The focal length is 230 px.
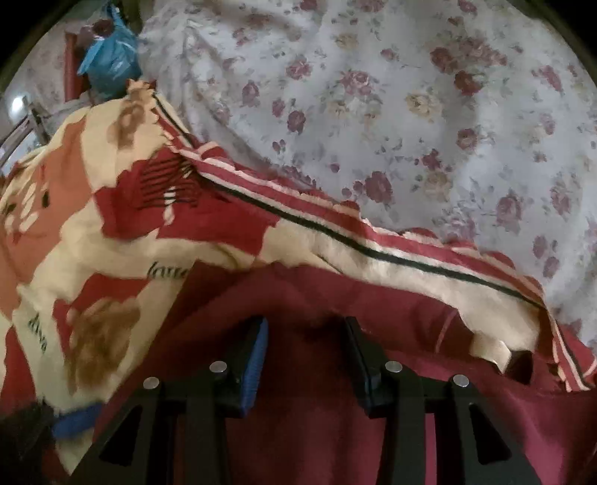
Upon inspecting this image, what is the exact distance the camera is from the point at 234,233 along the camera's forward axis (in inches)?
7.67

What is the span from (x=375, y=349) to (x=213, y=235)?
16.8 centimetres

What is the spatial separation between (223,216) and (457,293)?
21.5 cm

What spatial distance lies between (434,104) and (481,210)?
88 millimetres

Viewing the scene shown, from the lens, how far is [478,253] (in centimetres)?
14.2

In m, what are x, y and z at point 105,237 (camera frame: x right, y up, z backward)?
(-0.216, 0.030, -0.187)

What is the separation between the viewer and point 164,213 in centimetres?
21.4

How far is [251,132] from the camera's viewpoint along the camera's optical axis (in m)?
0.202

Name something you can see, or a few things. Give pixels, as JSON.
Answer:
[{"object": "garment", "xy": [335, 410]}, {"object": "blue plastic bag", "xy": [111, 63]}]

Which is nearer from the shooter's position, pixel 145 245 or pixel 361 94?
pixel 361 94

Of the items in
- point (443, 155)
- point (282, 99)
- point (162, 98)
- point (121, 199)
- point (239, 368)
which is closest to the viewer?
point (239, 368)

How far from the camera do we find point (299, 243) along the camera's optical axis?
18.6 centimetres

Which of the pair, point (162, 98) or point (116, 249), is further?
point (162, 98)

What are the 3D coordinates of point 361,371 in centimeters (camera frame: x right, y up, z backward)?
(2.3, -4.0, -7.8)

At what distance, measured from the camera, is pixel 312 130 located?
0.577 ft

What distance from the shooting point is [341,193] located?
0.187 m

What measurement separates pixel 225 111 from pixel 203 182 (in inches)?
3.40

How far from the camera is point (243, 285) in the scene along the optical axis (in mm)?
126
